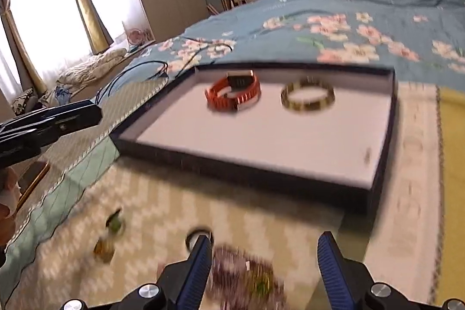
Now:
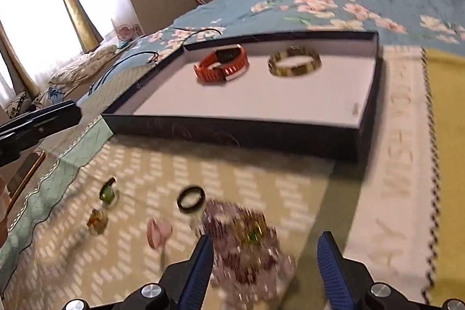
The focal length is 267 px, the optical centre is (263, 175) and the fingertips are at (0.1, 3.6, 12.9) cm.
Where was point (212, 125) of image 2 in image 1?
[222, 164]
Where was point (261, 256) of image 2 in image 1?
[268, 306]
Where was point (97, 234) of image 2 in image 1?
[103, 263]
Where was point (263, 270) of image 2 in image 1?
out of view
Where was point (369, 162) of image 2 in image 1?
[377, 215]
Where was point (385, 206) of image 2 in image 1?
[390, 264]
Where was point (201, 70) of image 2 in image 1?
[212, 96]
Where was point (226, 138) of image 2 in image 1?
[236, 176]
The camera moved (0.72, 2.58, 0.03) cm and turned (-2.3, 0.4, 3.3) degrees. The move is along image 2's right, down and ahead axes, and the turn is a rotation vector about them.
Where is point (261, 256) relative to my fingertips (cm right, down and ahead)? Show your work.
Match in image 1: (268, 306)
Lens distortion: too large to triangulate
Estimated depth ≈ 14.2 cm
Right of the camera = (x − centre x) × depth / focal length = (261 − 263) × 14.2 / 267 = -0.1 cm
Down from the camera = (y − centre y) × depth / focal length = (256 − 175) × 14.2 / 267 = 4.3 cm
Offset = (right, down, depth) − fingertips = (-0.1, 4.3, 14.2) − (0.1, 3.6, 12.9) = (-0.2, 0.7, 1.3) cm
Between the fingers? maybe
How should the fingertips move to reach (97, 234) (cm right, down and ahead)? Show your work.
Match in image 1: (103, 263)
Lens distortion: too large to triangulate
Estimated depth ≈ 19.2 cm
Right of the camera ≈ -14.2 cm
Down from the camera ≈ 5.1 cm
Offset = (right, down, depth) − fingertips = (-14.2, 5.1, 19.2) − (0.1, 3.6, 12.9) = (-14.3, 1.5, 6.3) cm
Between the fingers? no
